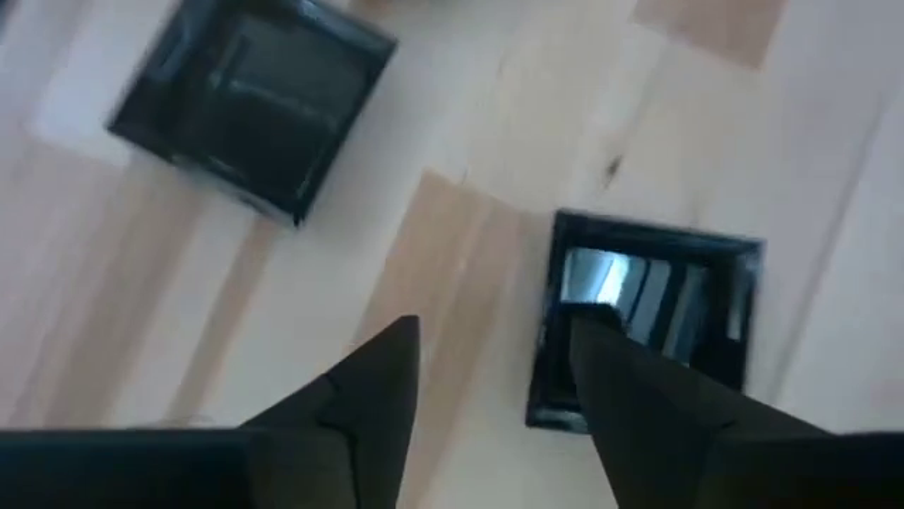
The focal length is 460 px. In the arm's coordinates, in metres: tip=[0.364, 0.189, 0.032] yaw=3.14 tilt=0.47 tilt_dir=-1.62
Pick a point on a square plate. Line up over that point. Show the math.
Square plate: pixel (643, 328)
Spot straight below the gripper: (483, 328)
Error right in the picture ≈ 0.048 m
Error up in the picture ≈ 0.000 m
Picture right, in the arm's axes = (cos(yaw), sin(yaw)) = (cos(3.14), sin(3.14)) = (-1.000, 0.002)
Picture up, in the arm's axes = (-sin(yaw), cos(yaw)) = (-0.002, -1.000)
Move = error right × picture right + error up × picture up = 0.048 × (-1.000, 0.002) + 0.000 × (-0.002, -1.000) = (-0.048, 0.000) m
Goal = tip + move = (0.364, 0.189) + (-0.048, 0.000) = (0.316, 0.189) m
Length of the move = √((-0.048)² + 0.000²) = 0.048 m
Already lined up (within 0.02 m)? 0.048 ≥ 0.02, so no
